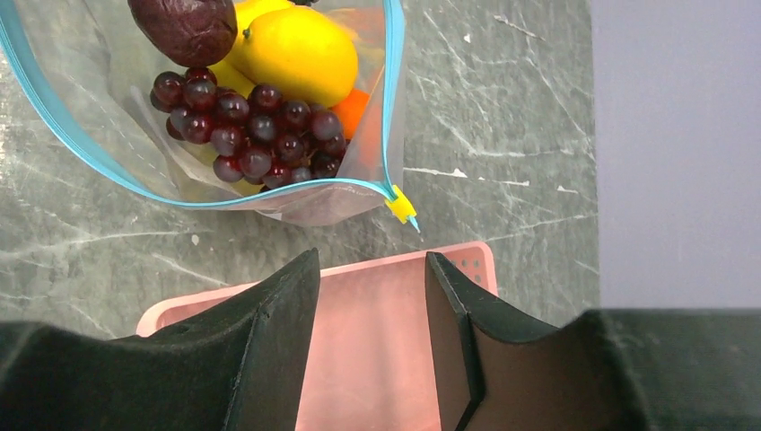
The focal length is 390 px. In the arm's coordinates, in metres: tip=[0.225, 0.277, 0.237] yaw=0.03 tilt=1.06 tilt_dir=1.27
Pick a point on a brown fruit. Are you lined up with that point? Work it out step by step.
Brown fruit: pixel (188, 27)
Going straight down, the gripper lands at: (253, 257)
Offset right in the image ≈ -0.064 m
Offset up in the image ≈ 0.129 m
Image right, in the arm's axes = (cos(yaw), sin(yaw)) = (cos(0.03), sin(0.03)) = (1.000, 0.030)
Image up, in the arm's axes = (-sin(yaw), cos(yaw)) = (-0.030, 1.000)
Move = offset right × image right + offset up × image up = -0.064 × (1.000, 0.030) + 0.129 × (-0.030, 1.000) = (-0.068, 0.127) m
Target = tip + move = (0.225, 0.277) + (-0.068, 0.127) = (0.157, 0.404) m
Distance to move = √((-0.068)² + 0.127²) = 0.144 m
Lined up (within 0.02 m)? 0.144 ≥ 0.02, so no
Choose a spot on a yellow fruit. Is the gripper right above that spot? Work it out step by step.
Yellow fruit: pixel (300, 53)
Going straight down, the gripper lands at: (253, 257)
Offset right in the image ≈ 0.003 m
Offset up in the image ≈ 0.136 m
Image right, in the arm's axes = (cos(yaw), sin(yaw)) = (cos(0.03), sin(0.03)) = (1.000, 0.030)
Image up, in the arm's axes = (-sin(yaw), cos(yaw)) = (-0.030, 1.000)
Move = offset right × image right + offset up × image up = 0.003 × (1.000, 0.030) + 0.136 × (-0.030, 1.000) = (-0.001, 0.136) m
Target = tip + move = (0.225, 0.277) + (-0.001, 0.136) = (0.224, 0.413) m
Distance to move = √((-0.001)² + 0.136²) = 0.136 m
Lined up (within 0.02 m)? 0.136 ≥ 0.02, so no
